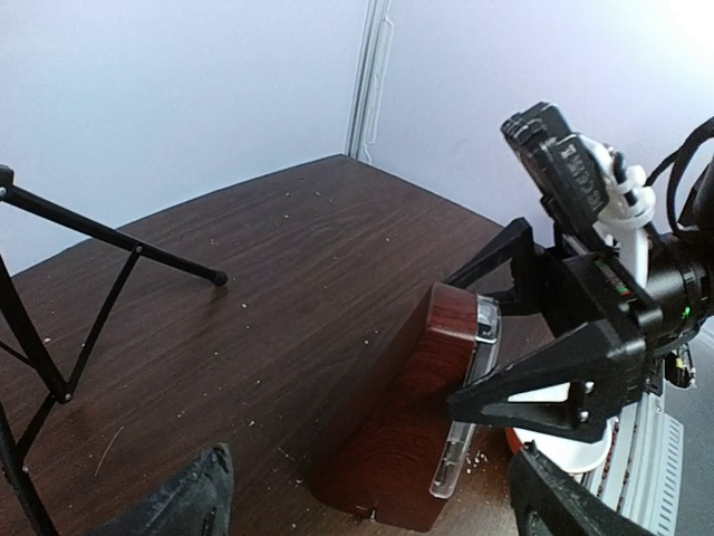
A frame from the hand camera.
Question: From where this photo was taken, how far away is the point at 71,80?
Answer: 35.1 cm

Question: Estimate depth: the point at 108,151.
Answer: 45.0 cm

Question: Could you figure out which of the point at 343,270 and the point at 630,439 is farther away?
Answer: the point at 343,270

